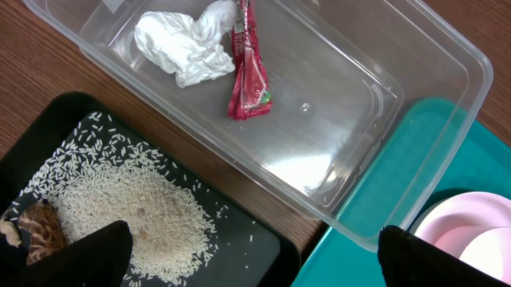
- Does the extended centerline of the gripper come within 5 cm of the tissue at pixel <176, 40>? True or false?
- false
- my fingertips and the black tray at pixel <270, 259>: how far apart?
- 20.5 cm
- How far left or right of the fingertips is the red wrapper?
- 0.5 cm to the left
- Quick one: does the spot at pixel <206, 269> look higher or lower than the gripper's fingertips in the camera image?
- lower
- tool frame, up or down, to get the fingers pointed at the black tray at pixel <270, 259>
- down
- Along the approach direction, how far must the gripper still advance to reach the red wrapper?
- 17.9 cm
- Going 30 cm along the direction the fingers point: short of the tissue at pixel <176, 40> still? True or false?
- false
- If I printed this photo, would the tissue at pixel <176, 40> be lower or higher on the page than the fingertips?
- higher
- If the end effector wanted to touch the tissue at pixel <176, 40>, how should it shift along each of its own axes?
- 6.7 cm to the left, 5.5 cm up and 16.5 cm forward
